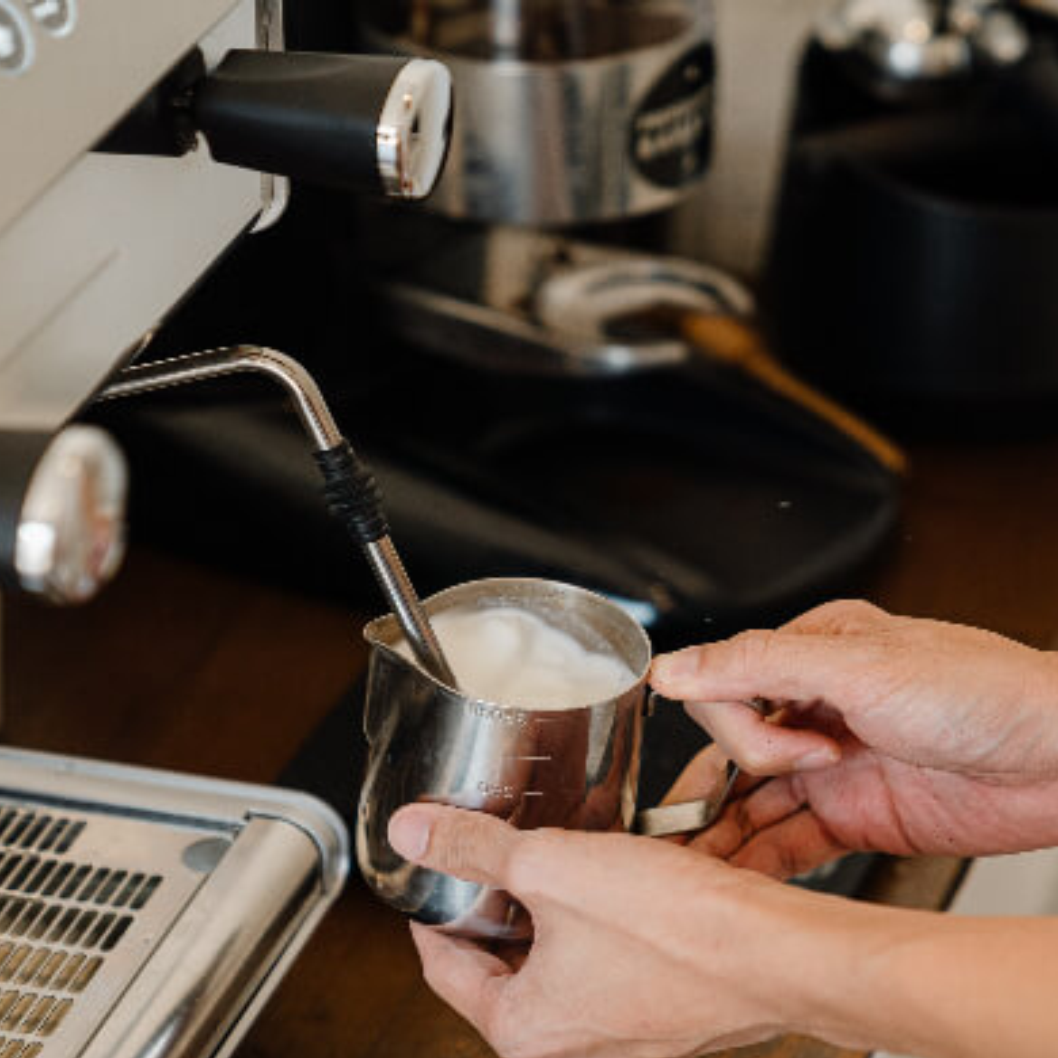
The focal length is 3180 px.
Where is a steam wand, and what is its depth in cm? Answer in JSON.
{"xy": [332, 465], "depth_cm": 92.2}
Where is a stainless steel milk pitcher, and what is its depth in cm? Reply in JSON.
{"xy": [495, 750], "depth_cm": 93.2}
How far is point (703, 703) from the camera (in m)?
1.035
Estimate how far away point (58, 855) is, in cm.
102.5
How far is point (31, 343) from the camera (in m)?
0.830
